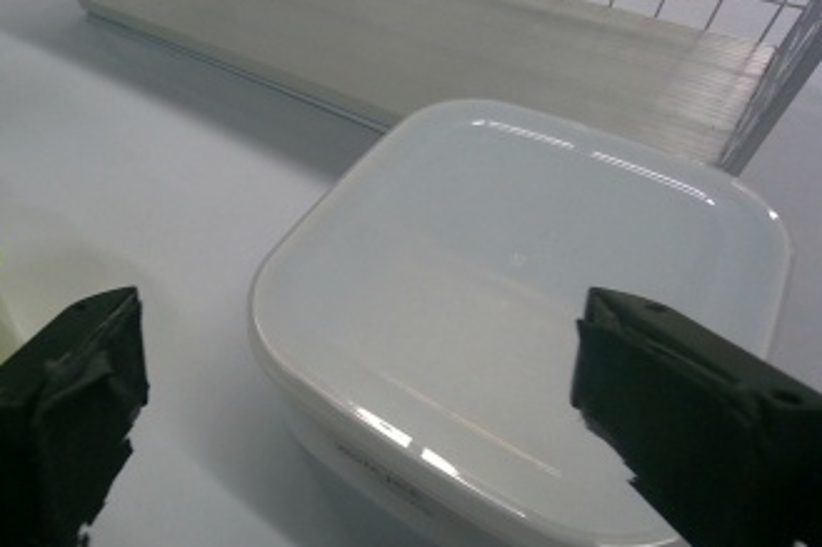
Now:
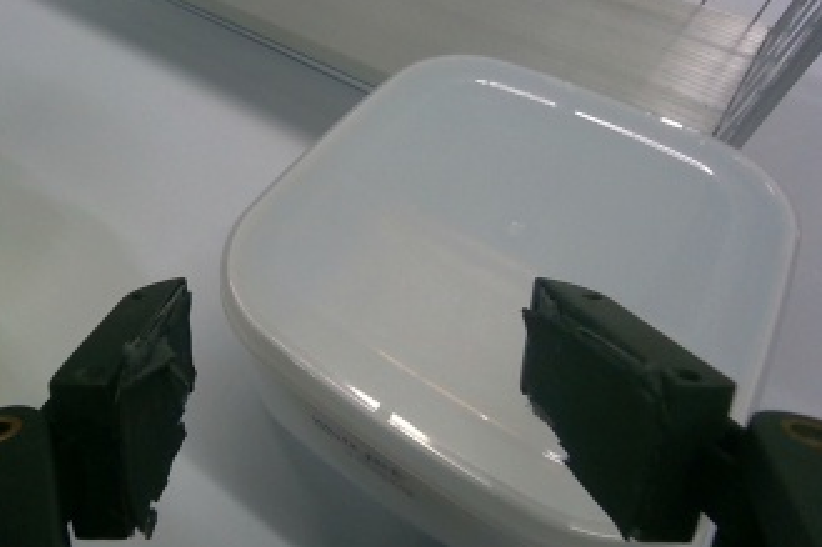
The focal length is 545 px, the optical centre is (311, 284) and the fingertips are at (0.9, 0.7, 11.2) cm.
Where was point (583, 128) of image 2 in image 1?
[587, 163]
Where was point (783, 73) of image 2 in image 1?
[780, 94]
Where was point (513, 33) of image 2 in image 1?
[521, 70]
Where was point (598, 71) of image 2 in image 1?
[604, 101]
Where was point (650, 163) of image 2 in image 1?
[652, 193]
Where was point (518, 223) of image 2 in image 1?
[521, 256]
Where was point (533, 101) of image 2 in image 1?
[539, 138]
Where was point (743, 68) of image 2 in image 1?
[750, 88]
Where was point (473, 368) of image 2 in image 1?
[497, 397]
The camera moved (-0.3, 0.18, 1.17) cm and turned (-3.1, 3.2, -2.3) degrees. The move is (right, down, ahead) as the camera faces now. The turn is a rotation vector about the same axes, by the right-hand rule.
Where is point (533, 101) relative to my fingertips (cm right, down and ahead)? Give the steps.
Match in image 1: (539, 138)
Lens distortion: small
With the camera's turn undone = (539, 138) rotated by (3.1, -3.2, 2.3) degrees = (513, 118)
Disparity in x = 513 - 533 = -20 px
Pixels from centre = 513 - 311 = 202 px
Depth = (focal length * move right - pixels from centre * move ahead) / disparity = (545 * (-0.3) - 202 * 1.17) / (-20) = (-163.5 - 236.34) / (-20) = -399.84 / (-20) = 20.0 cm
Right of the camera = (x - centre x) * depth / focal length = (533 - 311) * 20.0 / 545 = 8.1 cm
Down from the camera = (y - centre y) * depth / focal length = (101 - 284) * 20.0 / 545 = -6.7 cm
Offset = (right, down, depth) - fingertips = (8.1, -6.7, 20.0) - (0.9, 0.7, 11.2) = (7.2, -7.4, 8.8) cm
Between the fingers? no
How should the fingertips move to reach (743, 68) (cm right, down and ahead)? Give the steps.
Match in image 1: (750, 88)
Lens distortion: small
With the camera's turn undone = (750, 88) rotated by (3.1, -3.2, 2.3) degrees = (718, 80)
Disparity in x = 718 - 743 = -25 px
Pixels from centre = 718 - 311 = 407 px
Depth = (focal length * move right - pixels from centre * move ahead) / disparity = (545 * (-0.3) - 407 * 1.17) / (-25) = (-163.5 - 476.19) / (-25) = -639.69 / (-25) = 25.6 cm
Right of the camera: about 20.5 cm
Down from the camera: about -10.2 cm
Offset = (right, down, depth) - fingertips = (20.5, -10.2, 25.6) - (0.9, 0.7, 11.2) = (19.6, -10.9, 14.4) cm
Between the fingers? no
